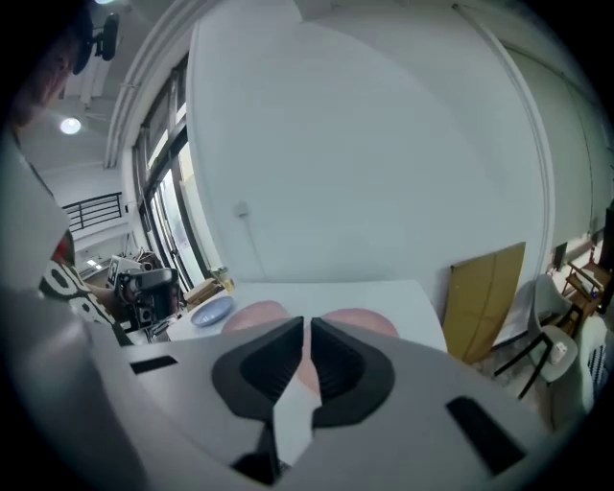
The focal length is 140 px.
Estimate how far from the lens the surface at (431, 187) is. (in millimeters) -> 490mm
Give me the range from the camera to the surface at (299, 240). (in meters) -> 0.774m
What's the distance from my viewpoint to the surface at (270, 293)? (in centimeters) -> 73.1cm
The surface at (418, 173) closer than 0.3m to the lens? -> No
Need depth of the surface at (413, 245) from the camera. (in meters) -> 0.587m
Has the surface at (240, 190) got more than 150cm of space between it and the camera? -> No
